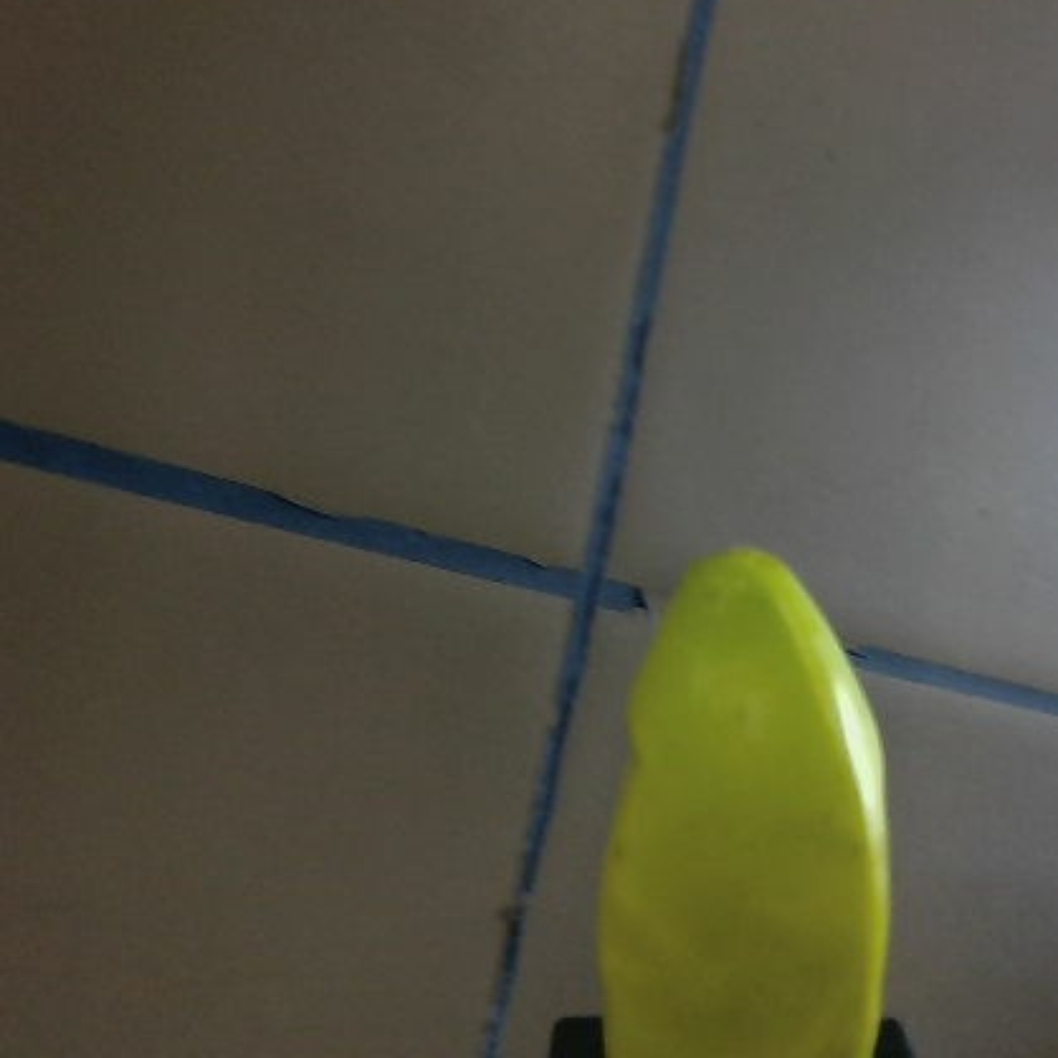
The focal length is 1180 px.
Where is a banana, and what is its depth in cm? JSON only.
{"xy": [745, 874], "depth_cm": 15.2}
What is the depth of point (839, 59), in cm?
48.6
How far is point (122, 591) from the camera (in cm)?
32.3
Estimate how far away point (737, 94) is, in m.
0.452
